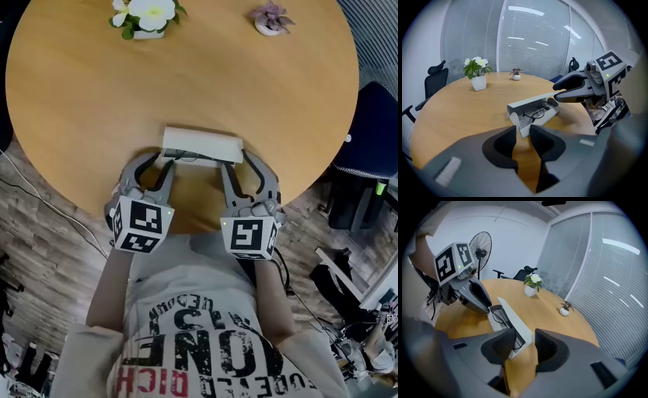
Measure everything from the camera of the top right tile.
Depth of the spot at pixel (475, 58) from the viewer? Roughly is fine. Reply in plain English.
Answer:
Its depth is about 0.17 m.
Could you estimate how far the spot at pixel (479, 59) is from the camera? Roughly is fine. Reply in plain English.
Answer:
0.18 m or so.
The spot at pixel (475, 58) to the spot at pixel (519, 90), how far? Roughly is fine. Reply in plain English.
Answer:
0.25 m
Is the spot at pixel (523, 147) less than 0.04 m out from the lens? Reply YES or NO.
Answer:
NO
